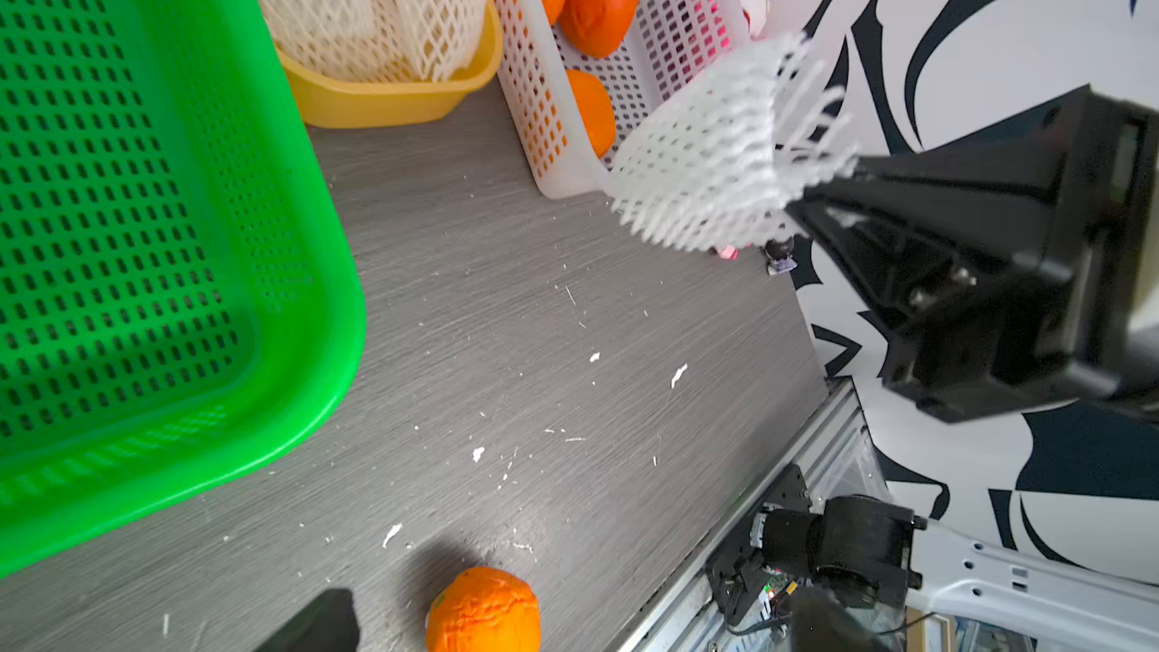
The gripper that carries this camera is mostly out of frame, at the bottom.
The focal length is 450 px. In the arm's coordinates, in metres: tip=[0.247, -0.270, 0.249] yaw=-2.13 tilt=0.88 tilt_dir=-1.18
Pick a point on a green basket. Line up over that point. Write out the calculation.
Green basket: at (135, 311)
Going straight down, the gripper lands at: (349, 517)
Gap right in the picture: about -0.112 m
Gap up in the picture: about 0.102 m
Picture right, in the arm's axes = (cos(yaw), sin(yaw)) = (cos(-2.13), sin(-2.13)) = (-0.531, -0.848)
Picture up, in the arm's axes = (-sin(yaw), cos(yaw)) = (0.848, -0.531)
Move = gap right * picture right + gap up * picture up = -0.112 * (-0.531, -0.848) + 0.102 * (0.848, -0.531) = (0.146, 0.041) m
Target = tip + move = (0.247, -0.270) + (0.146, 0.041) = (0.393, -0.229) m
Length of the move = sqrt(0.146^2 + 0.041^2) = 0.152 m
Lined up before moving (within 0.02 m)? 0.152 >= 0.02, so no
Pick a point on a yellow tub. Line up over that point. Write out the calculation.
Yellow tub: at (341, 105)
Going straight down, the gripper lands at: (349, 517)
Gap right in the picture: about -0.033 m
Gap up in the picture: about 0.228 m
Picture right, in the arm's axes = (cos(yaw), sin(yaw)) = (cos(-2.13), sin(-2.13)) = (-0.531, -0.848)
Picture up, in the arm's axes = (-sin(yaw), cos(yaw)) = (0.848, -0.531)
Move = gap right * picture right + gap up * picture up = -0.033 * (-0.531, -0.848) + 0.228 * (0.848, -0.531) = (0.211, -0.093) m
Target = tip + move = (0.247, -0.270) + (0.211, -0.093) = (0.458, -0.363) m
Length of the move = sqrt(0.211^2 + (-0.093)^2) = 0.231 m
Lined up before moving (within 0.02 m)? 0.231 >= 0.02, so no
